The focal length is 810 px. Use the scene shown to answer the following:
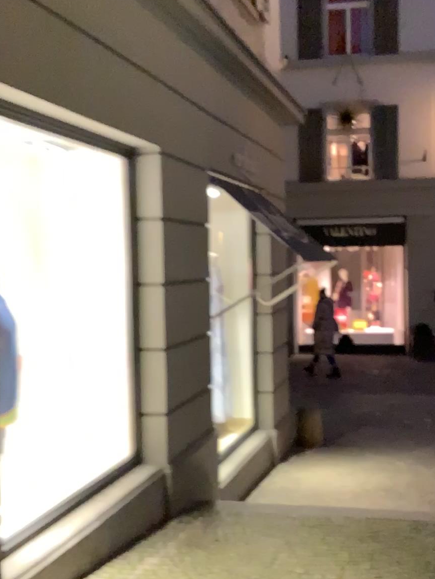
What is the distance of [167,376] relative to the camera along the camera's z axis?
4.95 m

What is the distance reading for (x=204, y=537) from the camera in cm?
438

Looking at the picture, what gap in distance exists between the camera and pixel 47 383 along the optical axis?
496 cm

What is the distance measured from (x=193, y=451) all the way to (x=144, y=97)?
2144 millimetres

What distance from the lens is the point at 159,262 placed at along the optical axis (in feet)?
16.3

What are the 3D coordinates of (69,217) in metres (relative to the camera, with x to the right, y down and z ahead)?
(-0.91, -0.44, 5.01)

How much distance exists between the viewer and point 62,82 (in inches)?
142

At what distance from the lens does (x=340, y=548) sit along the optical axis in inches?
164

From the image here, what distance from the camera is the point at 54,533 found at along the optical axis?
357 centimetres

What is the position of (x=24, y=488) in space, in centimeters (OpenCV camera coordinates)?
(-111, 114, 469)

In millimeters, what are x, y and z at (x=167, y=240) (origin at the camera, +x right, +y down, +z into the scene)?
(-310, -302, 5013)

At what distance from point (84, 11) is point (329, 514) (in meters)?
3.10

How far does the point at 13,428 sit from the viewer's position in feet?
15.7

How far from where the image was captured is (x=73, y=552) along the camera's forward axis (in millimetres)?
3696
